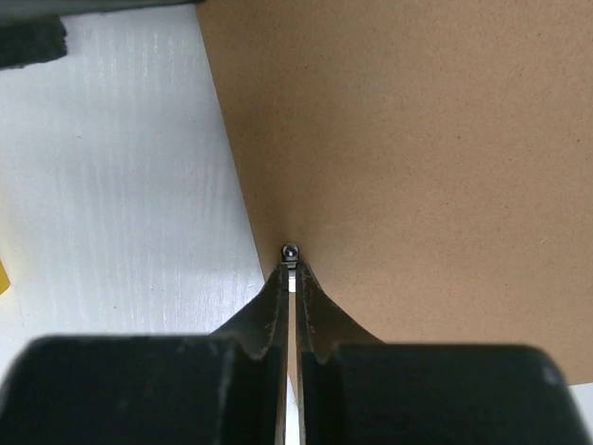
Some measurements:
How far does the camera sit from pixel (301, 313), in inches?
3.8 in
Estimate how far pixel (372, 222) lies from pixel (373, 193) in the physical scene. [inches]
0.5 in
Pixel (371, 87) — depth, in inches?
4.9 in
